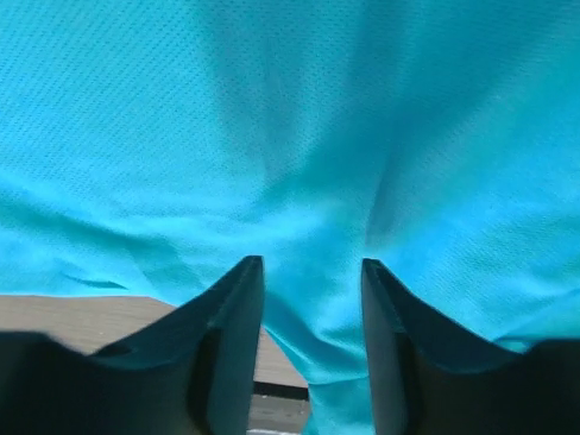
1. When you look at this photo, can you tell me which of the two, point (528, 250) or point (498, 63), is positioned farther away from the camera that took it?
Point (528, 250) is the more distant one.
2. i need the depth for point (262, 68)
Maybe 12.2cm.
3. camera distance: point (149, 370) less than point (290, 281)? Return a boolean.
True
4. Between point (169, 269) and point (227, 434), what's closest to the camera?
Pretty sure it's point (227, 434).
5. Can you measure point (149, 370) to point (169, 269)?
About 16.5cm, straight-line.
